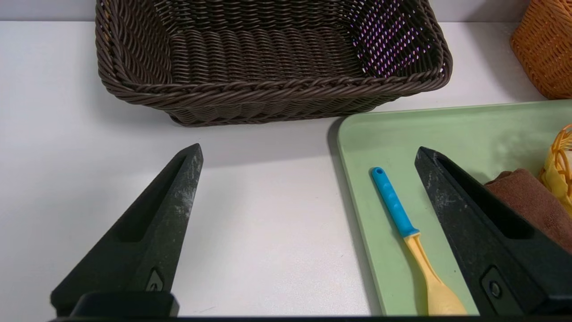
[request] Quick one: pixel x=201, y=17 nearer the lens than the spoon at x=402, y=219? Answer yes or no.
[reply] No.
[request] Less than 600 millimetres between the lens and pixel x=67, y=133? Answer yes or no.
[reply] Yes.
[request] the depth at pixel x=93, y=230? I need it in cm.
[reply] 25.6 centimetres.
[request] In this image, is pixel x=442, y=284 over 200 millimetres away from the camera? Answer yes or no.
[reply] Yes.
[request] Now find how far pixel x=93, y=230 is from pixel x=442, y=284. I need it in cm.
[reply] 32.1 centimetres.
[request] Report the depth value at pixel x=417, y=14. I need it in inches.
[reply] 11.4 inches.
